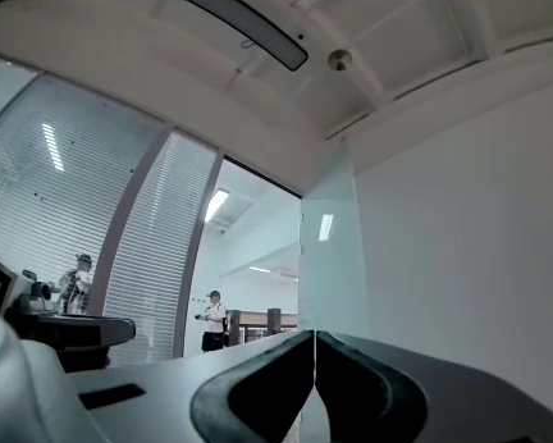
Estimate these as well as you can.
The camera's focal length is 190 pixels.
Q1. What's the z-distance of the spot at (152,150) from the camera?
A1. 48.3in

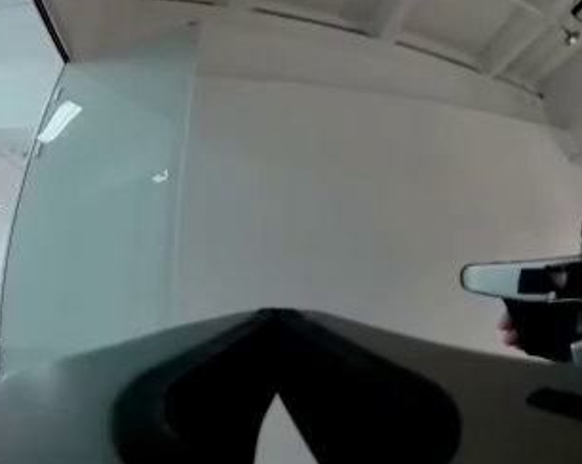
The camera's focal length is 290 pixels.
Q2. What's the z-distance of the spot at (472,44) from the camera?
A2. 101.4in

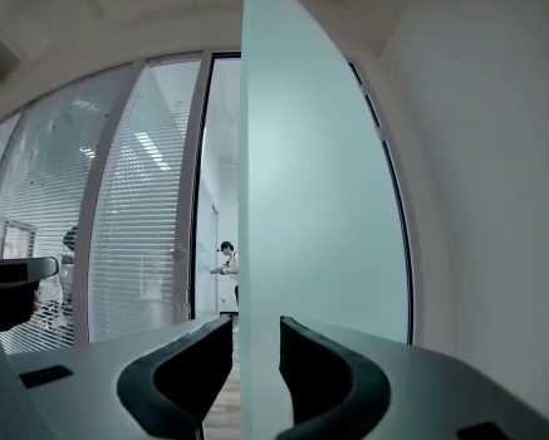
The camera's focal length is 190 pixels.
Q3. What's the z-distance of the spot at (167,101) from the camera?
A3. 30.5in

